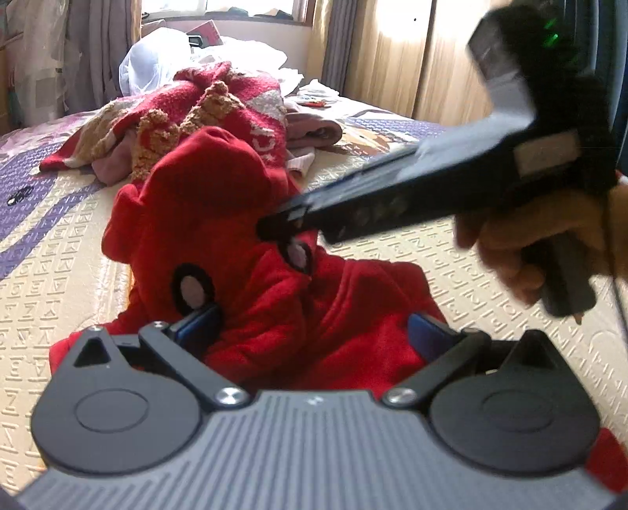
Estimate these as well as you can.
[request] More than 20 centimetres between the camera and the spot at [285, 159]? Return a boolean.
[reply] True
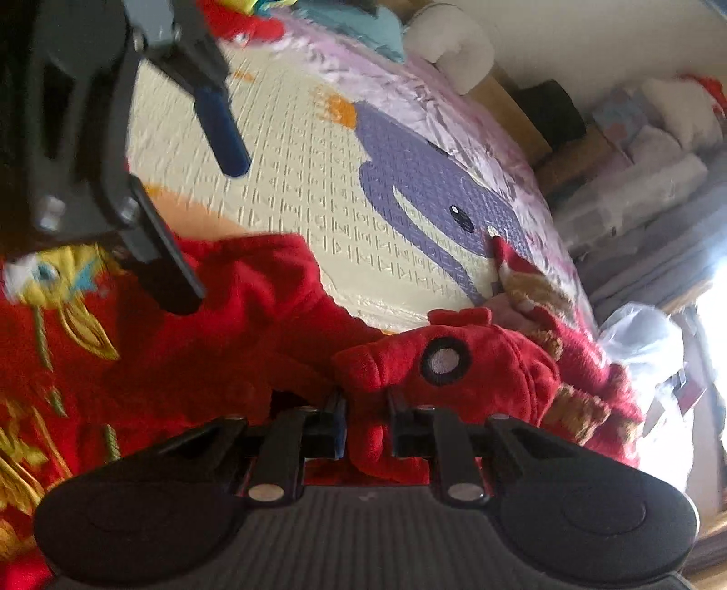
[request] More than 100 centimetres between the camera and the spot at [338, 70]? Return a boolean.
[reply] False
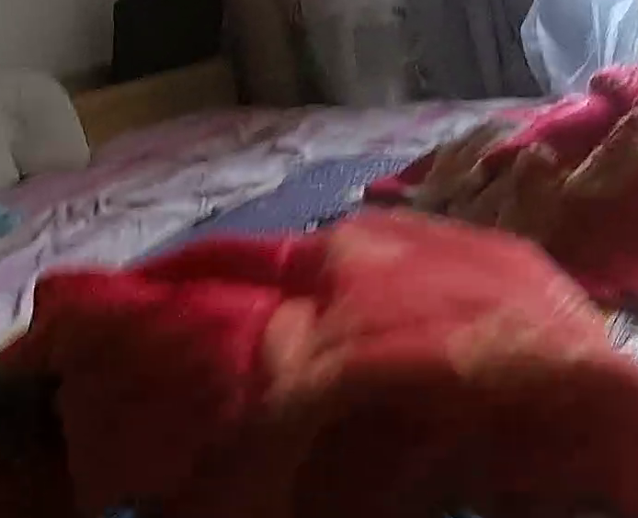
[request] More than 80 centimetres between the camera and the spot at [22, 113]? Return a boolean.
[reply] True
